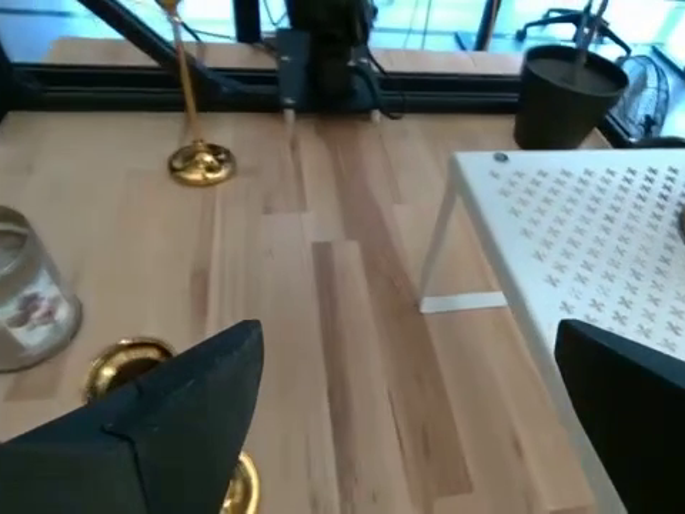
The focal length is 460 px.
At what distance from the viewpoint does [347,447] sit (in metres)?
0.311

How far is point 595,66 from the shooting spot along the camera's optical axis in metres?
0.518

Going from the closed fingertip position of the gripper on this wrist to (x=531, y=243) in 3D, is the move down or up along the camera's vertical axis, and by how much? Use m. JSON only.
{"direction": "up", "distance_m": 0.026}

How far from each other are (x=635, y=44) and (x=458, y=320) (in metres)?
3.477

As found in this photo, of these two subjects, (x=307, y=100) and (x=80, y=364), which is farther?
(x=307, y=100)

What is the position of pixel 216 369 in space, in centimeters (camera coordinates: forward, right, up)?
(8.2, -2.2, -1.9)

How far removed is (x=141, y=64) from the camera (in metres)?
0.625

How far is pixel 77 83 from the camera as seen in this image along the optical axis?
0.567m

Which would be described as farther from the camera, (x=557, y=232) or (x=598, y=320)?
(x=557, y=232)

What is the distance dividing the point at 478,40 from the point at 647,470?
283.4 centimetres

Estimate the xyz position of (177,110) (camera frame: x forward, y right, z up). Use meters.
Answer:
(0.560, -0.194, 0.173)

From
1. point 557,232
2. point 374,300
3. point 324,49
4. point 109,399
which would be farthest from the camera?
point 324,49

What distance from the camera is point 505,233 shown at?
0.773ft

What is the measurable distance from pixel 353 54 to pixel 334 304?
328 millimetres

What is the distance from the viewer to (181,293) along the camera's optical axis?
388 mm

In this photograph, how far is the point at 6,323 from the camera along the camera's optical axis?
303 mm

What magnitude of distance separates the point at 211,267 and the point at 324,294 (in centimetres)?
10.1

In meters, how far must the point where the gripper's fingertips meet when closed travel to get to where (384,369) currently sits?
0.253

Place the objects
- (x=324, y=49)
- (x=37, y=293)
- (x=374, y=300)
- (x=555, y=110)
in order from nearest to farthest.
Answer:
1. (x=37, y=293)
2. (x=374, y=300)
3. (x=555, y=110)
4. (x=324, y=49)

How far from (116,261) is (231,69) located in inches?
12.48

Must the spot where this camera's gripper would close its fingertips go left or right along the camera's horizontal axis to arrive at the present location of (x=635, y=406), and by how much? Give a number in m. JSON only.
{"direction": "right", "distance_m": 0.032}

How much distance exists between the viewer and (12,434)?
308 millimetres

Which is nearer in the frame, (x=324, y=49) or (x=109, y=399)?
(x=109, y=399)

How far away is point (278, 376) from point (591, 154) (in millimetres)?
265

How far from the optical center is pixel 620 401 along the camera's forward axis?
0.265 ft

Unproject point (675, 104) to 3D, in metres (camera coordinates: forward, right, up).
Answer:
(2.489, 1.905, 0.872)

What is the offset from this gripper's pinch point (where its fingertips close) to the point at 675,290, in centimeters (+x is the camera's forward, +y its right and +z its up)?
(10.8, 14.6, 0.2)
